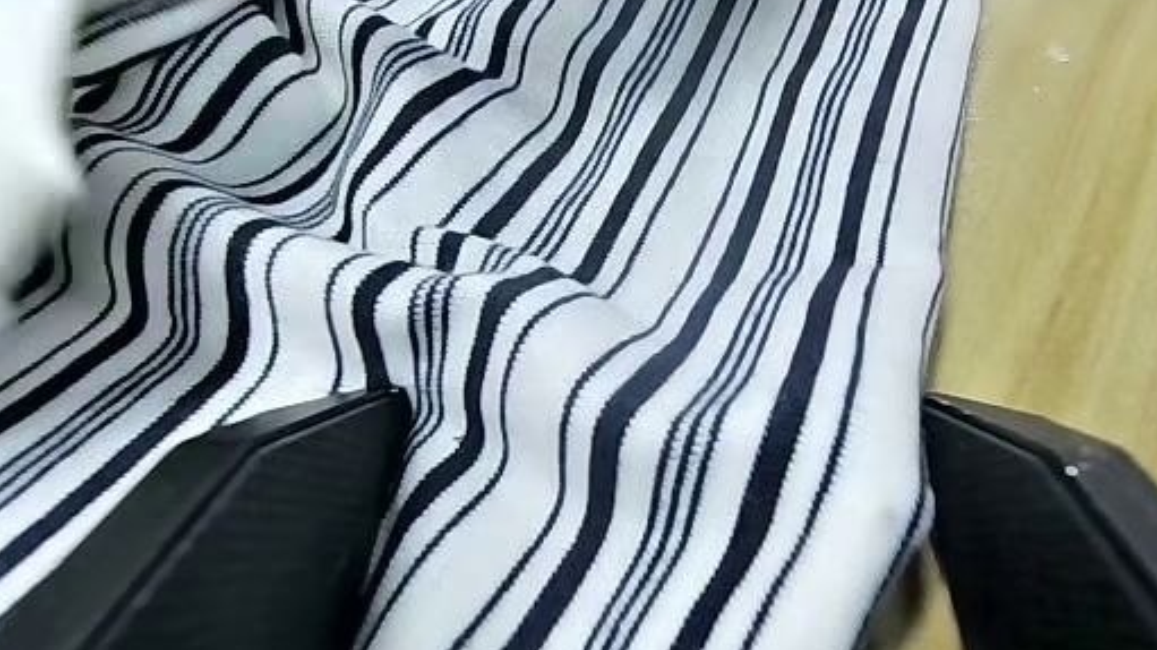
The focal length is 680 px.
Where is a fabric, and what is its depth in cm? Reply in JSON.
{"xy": [562, 134], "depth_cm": 12.5}
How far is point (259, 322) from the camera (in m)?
0.10
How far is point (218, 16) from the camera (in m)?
0.14
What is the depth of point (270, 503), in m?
0.07
